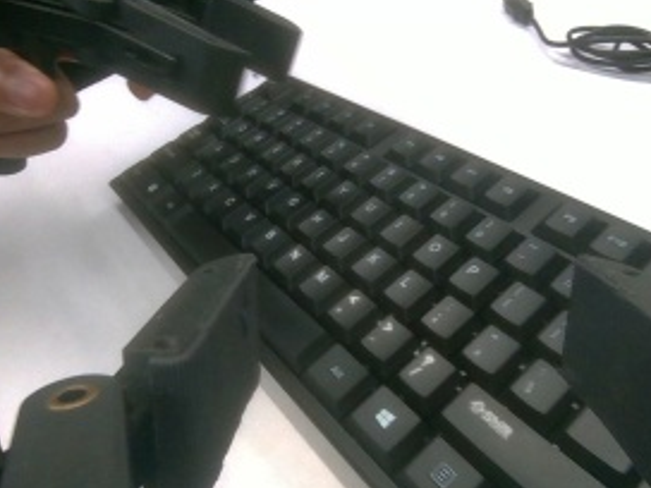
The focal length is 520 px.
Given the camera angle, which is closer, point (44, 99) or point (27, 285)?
point (44, 99)

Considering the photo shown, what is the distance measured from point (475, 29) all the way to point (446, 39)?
0.071ft

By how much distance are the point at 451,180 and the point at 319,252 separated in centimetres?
6.3

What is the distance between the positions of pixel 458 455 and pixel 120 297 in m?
0.18

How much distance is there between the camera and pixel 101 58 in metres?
0.17

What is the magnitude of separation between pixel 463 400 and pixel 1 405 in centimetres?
19.6

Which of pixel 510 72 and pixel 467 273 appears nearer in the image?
pixel 467 273

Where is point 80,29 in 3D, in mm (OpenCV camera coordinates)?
(-74, -65, 165)

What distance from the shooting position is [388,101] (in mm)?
319

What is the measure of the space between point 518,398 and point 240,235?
0.447ft

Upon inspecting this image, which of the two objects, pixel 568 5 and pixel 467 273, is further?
pixel 568 5

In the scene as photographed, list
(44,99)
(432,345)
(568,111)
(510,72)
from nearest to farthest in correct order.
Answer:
(432,345) < (44,99) < (568,111) < (510,72)

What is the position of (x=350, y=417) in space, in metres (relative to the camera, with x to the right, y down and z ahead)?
(0.008, 0.053, 0.158)

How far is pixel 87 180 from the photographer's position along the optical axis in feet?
1.13

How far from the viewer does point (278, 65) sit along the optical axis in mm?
223

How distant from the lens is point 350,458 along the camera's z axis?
0.15m

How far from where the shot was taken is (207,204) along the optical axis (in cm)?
25.9

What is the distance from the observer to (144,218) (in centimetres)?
27.3

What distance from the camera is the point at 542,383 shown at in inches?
5.75

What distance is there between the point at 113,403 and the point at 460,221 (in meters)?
0.16

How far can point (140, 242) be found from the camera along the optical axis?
0.28m

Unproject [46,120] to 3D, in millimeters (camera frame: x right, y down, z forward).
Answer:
(-120, -53, 235)

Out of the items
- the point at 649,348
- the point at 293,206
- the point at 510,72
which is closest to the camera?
the point at 649,348
